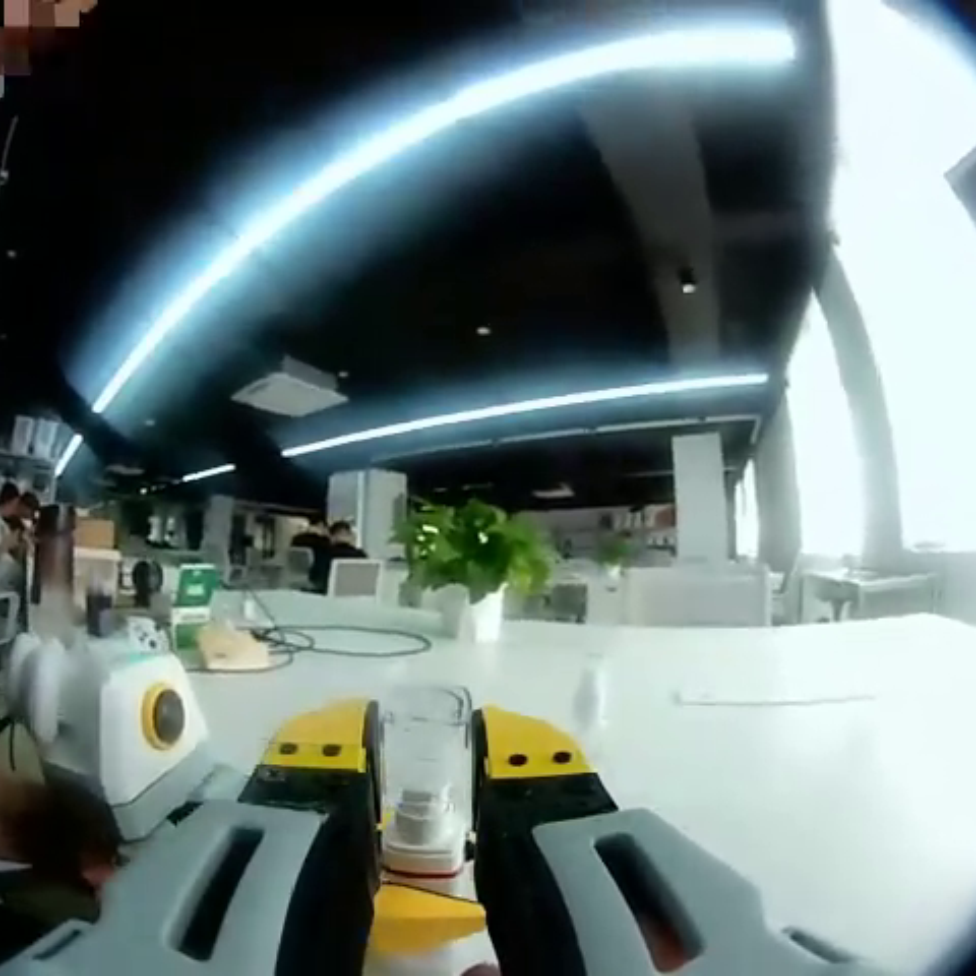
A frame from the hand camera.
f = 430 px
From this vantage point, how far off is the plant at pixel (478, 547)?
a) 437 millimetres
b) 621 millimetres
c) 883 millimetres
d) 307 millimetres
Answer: c
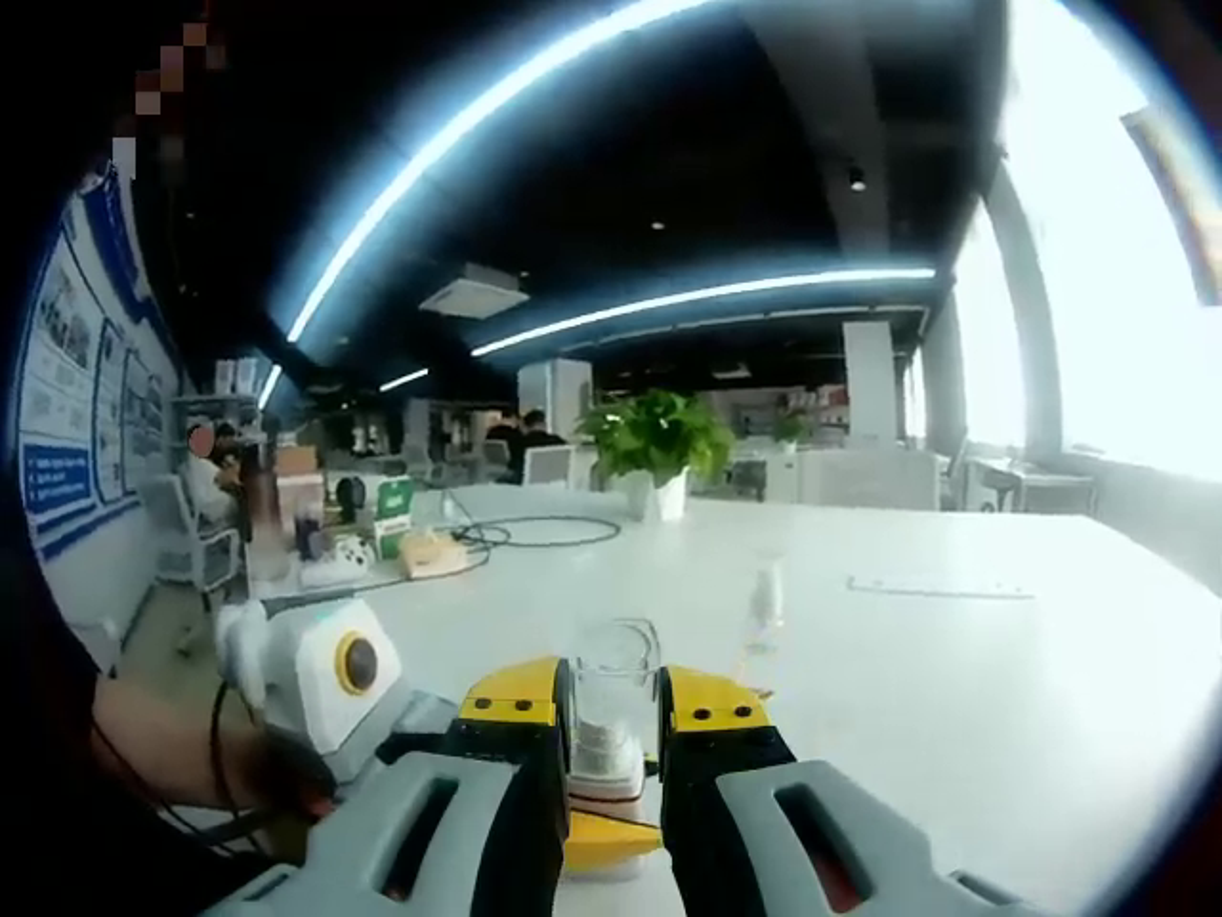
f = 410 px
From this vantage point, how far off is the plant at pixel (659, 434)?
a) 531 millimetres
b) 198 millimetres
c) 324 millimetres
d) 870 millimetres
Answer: d
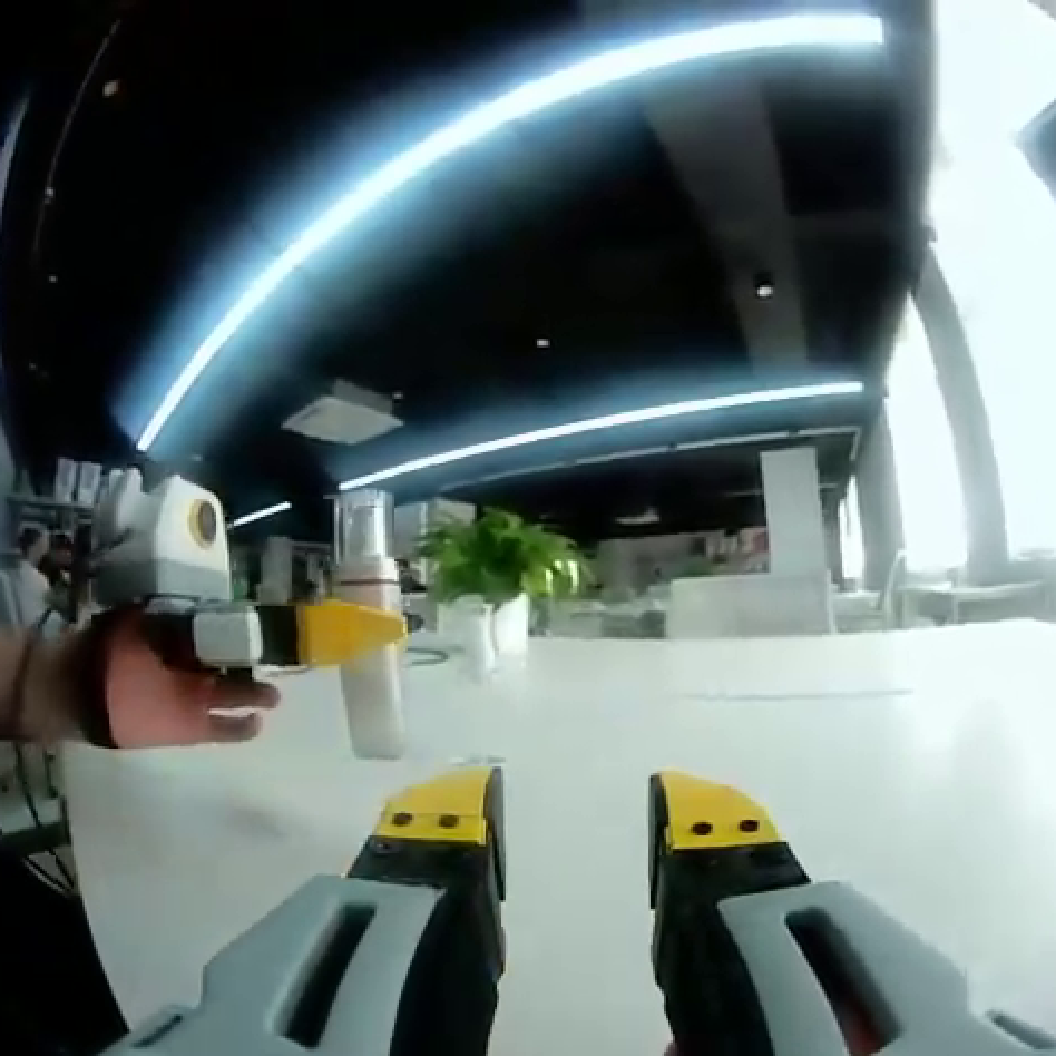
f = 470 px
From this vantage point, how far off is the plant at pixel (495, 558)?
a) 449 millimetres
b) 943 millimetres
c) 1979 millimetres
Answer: b
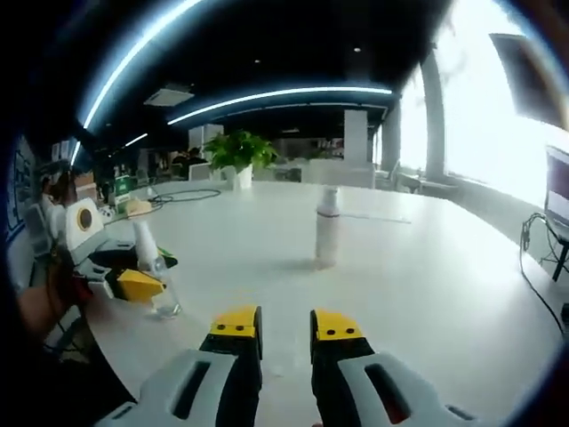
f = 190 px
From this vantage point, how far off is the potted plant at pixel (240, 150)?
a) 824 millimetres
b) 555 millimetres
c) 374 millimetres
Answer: a
